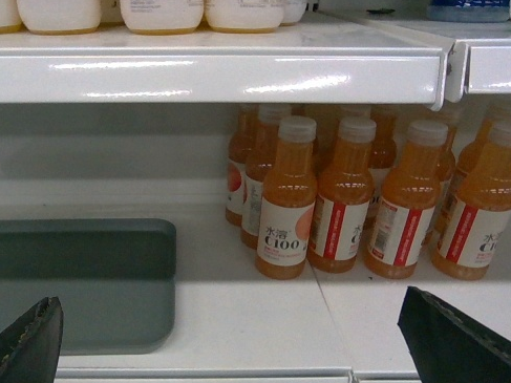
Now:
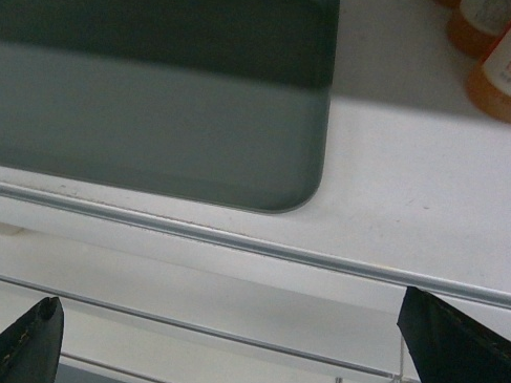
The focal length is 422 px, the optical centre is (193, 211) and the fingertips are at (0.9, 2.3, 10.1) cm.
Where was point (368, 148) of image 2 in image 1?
[204, 305]
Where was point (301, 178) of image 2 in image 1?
[164, 327]
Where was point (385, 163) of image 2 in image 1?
[215, 312]
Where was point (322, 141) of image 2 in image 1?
[174, 305]
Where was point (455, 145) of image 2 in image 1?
[254, 295]
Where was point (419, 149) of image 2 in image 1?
[234, 301]
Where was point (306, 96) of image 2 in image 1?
[162, 282]
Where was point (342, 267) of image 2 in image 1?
[197, 374]
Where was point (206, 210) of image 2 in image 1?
[107, 358]
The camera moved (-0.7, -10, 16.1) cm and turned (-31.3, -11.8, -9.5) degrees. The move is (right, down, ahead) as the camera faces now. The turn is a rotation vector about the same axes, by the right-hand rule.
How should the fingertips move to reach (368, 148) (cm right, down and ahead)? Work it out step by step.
Same point in image 1: (204, 305)
Lens distortion: small
Corrected for the turn = (204, 305) rotated by (31.3, 11.8, 9.5) degrees = (300, 76)
Disparity in y = 76 - 148 = -72 px
Pixels from centre = 76 - 211 = -135 px
Depth = (focal length * move down - pixels from centre * move ahead) / disparity = (422 * (-10) - (-135) * 16.1) / (-72) = (-4220 - (-2173.5)) / (-72) = -2046.5 / (-72) = 28.4 cm
Right of the camera = (x - centre x) * depth / focal length = (368 - 193) * 28.4 / 422 = 11.8 cm
Down from the camera = (y - centre y) * depth / focal length = (148 - 211) * 28.4 / 422 = -4.2 cm
Offset = (right, down, depth) - fingertips = (11.8, -4.2, 28.4) - (0.9, 2.3, 10.1) = (10.9, -6.5, 18.3) cm
Is that point where the fingertips would close? no
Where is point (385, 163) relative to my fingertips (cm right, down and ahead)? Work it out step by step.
Same point in image 1: (215, 312)
Lens distortion: small
Corrected for the turn = (215, 312) rotated by (31.3, 11.8, 9.5) degrees = (310, 85)
Disparity in y = 85 - 163 = -78 px
Pixels from centre = 85 - 211 = -126 px
Depth = (focal length * move down - pixels from centre * move ahead) / disparity = (422 * (-10) - (-126) * 16.1) / (-78) = (-4220 - (-2028.6)) / (-78) = -2191.4 / (-78) = 28.1 cm
Right of the camera = (x - centre x) * depth / focal length = (385 - 193) * 28.1 / 422 = 12.8 cm
Down from the camera = (y - centre y) * depth / focal length = (163 - 211) * 28.1 / 422 = -3.2 cm
Offset = (right, down, depth) - fingertips = (12.8, -3.2, 28.1) - (0.9, 2.3, 10.1) = (11.9, -5.5, 18.0) cm
Is that point where the fingertips would close? no
